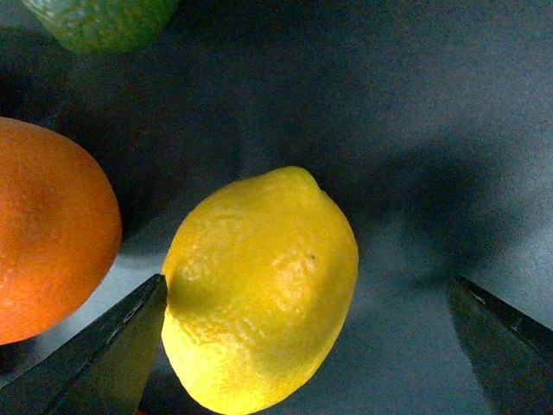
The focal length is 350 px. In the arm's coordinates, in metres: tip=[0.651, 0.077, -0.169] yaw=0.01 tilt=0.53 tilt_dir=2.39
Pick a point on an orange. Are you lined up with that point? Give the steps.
Orange: at (44, 234)
Where the gripper would land: (303, 288)
Gap right in the picture ≈ -0.091 m
Gap up in the picture ≈ 0.010 m
Picture right, in the arm's axes = (cos(yaw), sin(yaw)) = (cos(0.01), sin(0.01)) = (1.000, 0.010)
Picture up, in the arm's axes = (-sin(yaw), cos(yaw)) = (-0.010, 1.000)
Move = gap right × picture right + gap up × picture up = -0.091 × (1.000, 0.010) + 0.010 × (-0.010, 1.000) = (-0.091, 0.009) m
Target = tip + move = (0.651, 0.077) + (-0.091, 0.009) = (0.560, 0.086) m
Length of the move = √((-0.091)² + 0.009²) = 0.091 m
Lined up (within 0.02 m)? 0.091 ≥ 0.02, so no
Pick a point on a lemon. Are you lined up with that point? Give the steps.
Lemon: at (258, 290)
Where the gripper would land: (303, 288)
Gap right in the picture ≈ -0.009 m
Gap up in the picture ≈ 0.003 m
Picture right, in the arm's axes = (cos(yaw), sin(yaw)) = (cos(0.01), sin(0.01)) = (1.000, 0.010)
Picture up, in the arm's axes = (-sin(yaw), cos(yaw)) = (-0.010, 1.000)
Move = gap right × picture right + gap up × picture up = -0.009 × (1.000, 0.010) + 0.003 × (-0.010, 1.000) = (-0.009, 0.003) m
Target = tip + move = (0.651, 0.077) + (-0.009, 0.003) = (0.642, 0.080) m
Length of the move = √((-0.009)² + 0.003²) = 0.009 m
Lined up (within 0.02 m)? 0.009 < 0.02, so yes
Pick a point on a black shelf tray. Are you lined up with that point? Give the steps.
Black shelf tray: at (414, 130)
Where the gripper would land: (303, 288)
Gap right in the picture ≈ 0.025 m
Gap up in the picture ≈ 0.048 m
Picture right, in the arm's axes = (cos(yaw), sin(yaw)) = (cos(0.01), sin(0.01)) = (1.000, 0.010)
Picture up, in the arm's axes = (-sin(yaw), cos(yaw)) = (-0.010, 1.000)
Move = gap right × picture right + gap up × picture up = 0.025 × (1.000, 0.010) + 0.048 × (-0.010, 1.000) = (0.025, 0.048) m
Target = tip + move = (0.651, 0.077) + (0.025, 0.048) = (0.676, 0.125) m
Length of the move = √(0.025² + 0.048²) = 0.054 m
Lined up (within 0.02 m)? 0.054 ≥ 0.02, so no
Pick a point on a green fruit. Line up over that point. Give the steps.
Green fruit: at (96, 21)
Where the gripper would land: (303, 288)
Gap right in the picture ≈ -0.070 m
Gap up in the picture ≈ 0.080 m
Picture right, in the arm's axes = (cos(yaw), sin(yaw)) = (cos(0.01), sin(0.01)) = (1.000, 0.010)
Picture up, in the arm's axes = (-sin(yaw), cos(yaw)) = (-0.010, 1.000)
Move = gap right × picture right + gap up × picture up = -0.070 × (1.000, 0.010) + 0.080 × (-0.010, 1.000) = (-0.071, 0.079) m
Target = tip + move = (0.651, 0.077) + (-0.071, 0.079) = (0.580, 0.156) m
Length of the move = √((-0.071)² + 0.079²) = 0.106 m
Lined up to begin with (within 0.02 m)? 0.106 ≥ 0.02, so no
